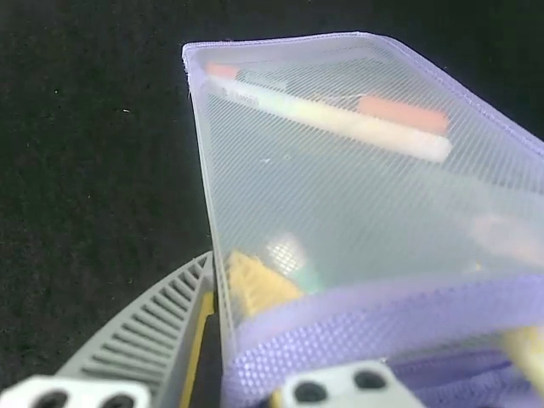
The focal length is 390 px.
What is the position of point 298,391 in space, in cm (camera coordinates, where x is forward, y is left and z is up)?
(7.1, -0.7, -3.5)

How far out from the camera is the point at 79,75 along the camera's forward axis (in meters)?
0.236

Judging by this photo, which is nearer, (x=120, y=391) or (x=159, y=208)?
(x=120, y=391)

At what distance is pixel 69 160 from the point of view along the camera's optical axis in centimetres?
24.3

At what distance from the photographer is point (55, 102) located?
0.238 meters

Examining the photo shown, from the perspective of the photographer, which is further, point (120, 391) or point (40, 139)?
point (40, 139)

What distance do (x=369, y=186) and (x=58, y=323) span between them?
221 mm

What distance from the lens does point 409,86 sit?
253 mm

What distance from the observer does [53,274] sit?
10.01 inches

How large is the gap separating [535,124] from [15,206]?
1.138ft

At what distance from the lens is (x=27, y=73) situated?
0.768ft

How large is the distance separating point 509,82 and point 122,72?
0.252m

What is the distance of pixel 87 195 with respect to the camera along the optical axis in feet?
0.814

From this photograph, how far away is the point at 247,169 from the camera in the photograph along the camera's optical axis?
0.217 m

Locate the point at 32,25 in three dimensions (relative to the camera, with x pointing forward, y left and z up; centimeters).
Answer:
(23.1, 13.7, 10.3)

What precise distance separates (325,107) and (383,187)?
63 millimetres

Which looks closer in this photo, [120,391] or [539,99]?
[120,391]

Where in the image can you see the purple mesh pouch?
(340,213)
